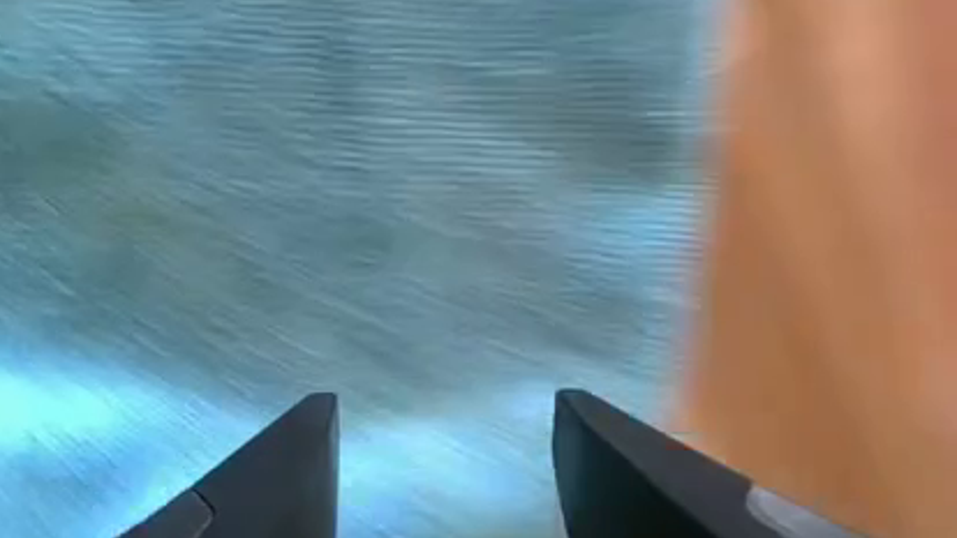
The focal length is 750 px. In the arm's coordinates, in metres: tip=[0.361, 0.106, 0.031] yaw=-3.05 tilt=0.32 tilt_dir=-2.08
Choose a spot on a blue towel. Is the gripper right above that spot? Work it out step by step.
Blue towel: at (248, 135)
Where the gripper would land: (400, 374)
Error right in the image ≈ -0.028 m
Error up in the image ≈ 0.044 m
Image right, in the arm's axes = (cos(yaw), sin(yaw)) = (cos(-3.05), sin(-3.05)) = (-0.996, -0.091)
Image up, in the arm's axes = (-sin(yaw), cos(yaw)) = (0.091, -0.996)
Move = error right × image right + error up × image up = -0.028 × (-0.996, -0.091) + 0.044 × (0.091, -0.996) = (0.032, -0.041) m
New position = tip + move = (0.361, 0.106) + (0.032, -0.041) = (0.393, 0.065) m
Distance to move = √(0.032² + (-0.041)²) = 0.052 m
Lined up (within 0.02 m)? 0.052 ≥ 0.02, so no
